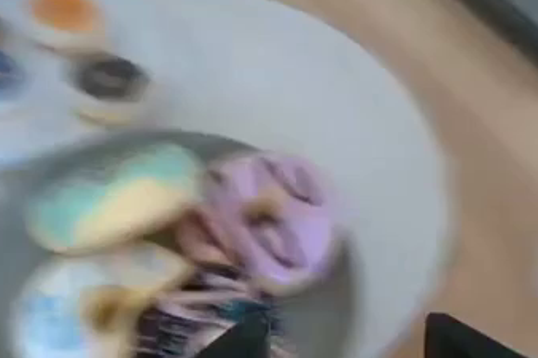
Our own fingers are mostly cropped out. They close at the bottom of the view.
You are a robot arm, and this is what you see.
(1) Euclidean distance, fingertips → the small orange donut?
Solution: approx. 34.6 centimeters
